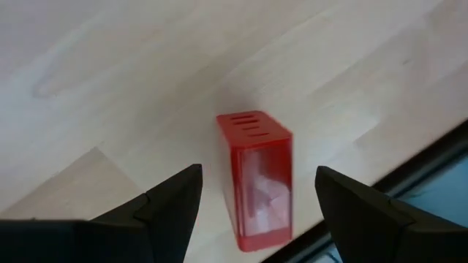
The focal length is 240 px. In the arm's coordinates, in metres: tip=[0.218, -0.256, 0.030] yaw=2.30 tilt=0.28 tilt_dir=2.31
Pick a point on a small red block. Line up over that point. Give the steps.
Small red block: at (257, 179)
Going straight down, the gripper lands at: (258, 175)
Error right in the image ≈ -0.004 m
Error up in the image ≈ 0.003 m
Image right, in the arm's axes = (cos(yaw), sin(yaw)) = (cos(2.30), sin(2.30)) = (-0.666, 0.746)
Image up, in the arm's axes = (-sin(yaw), cos(yaw)) = (-0.746, -0.666)
Move = error right × image right + error up × image up = -0.004 × (-0.666, 0.746) + 0.003 × (-0.746, -0.666) = (0.000, -0.005) m
Target = tip + move = (0.218, -0.256) + (0.000, -0.005) = (0.218, -0.261) m
Distance to move = √(0.000² + (-0.005)²) = 0.005 m
Lined up to begin with (within 0.02 m)? 0.005 < 0.02, so yes
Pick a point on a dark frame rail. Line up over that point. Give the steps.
Dark frame rail: at (431, 158)
Going straight down, the gripper lands at: (258, 175)
Error right in the image ≈ 0.149 m
Error up in the image ≈ -0.023 m (as if seen from straight overhead; perspective puts the point's pixel above the landing spot)
Image right, in the arm's axes = (cos(yaw), sin(yaw)) = (cos(2.30), sin(2.30)) = (-0.666, 0.746)
Image up, in the arm's axes = (-sin(yaw), cos(yaw)) = (-0.746, -0.666)
Move = error right × image right + error up × image up = 0.149 × (-0.666, 0.746) + (-0.023) × (-0.746, -0.666) = (-0.082, 0.126) m
Target = tip + move = (0.218, -0.256) + (-0.082, 0.126) = (0.136, -0.130) m
Distance to move = √((-0.082)² + 0.126²) = 0.150 m
Lined up to begin with (within 0.02 m)? 0.150 ≥ 0.02, so no
